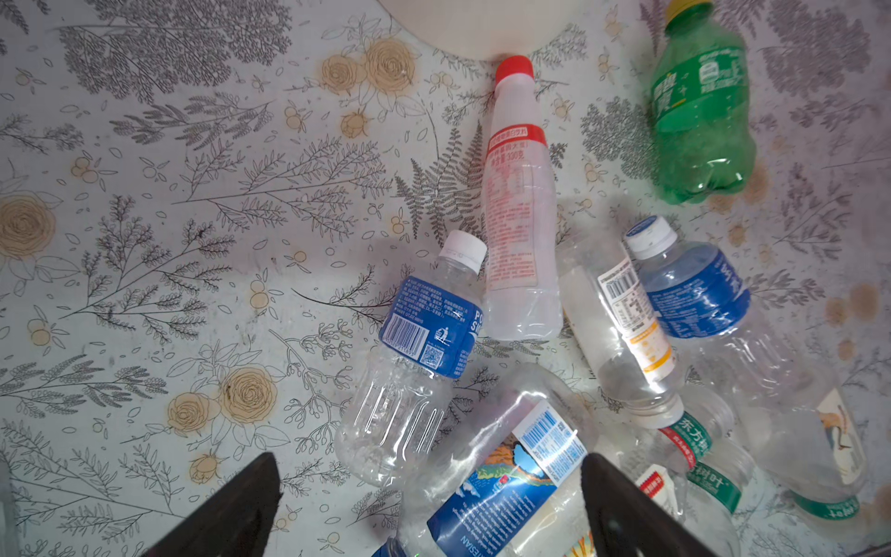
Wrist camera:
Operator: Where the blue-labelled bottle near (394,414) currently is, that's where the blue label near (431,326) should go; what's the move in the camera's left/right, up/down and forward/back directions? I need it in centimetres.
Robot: left 2.3 cm, down 5.2 cm, forward 0.4 cm
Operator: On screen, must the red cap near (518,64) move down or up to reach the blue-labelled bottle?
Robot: down
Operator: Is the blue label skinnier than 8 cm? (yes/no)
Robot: yes
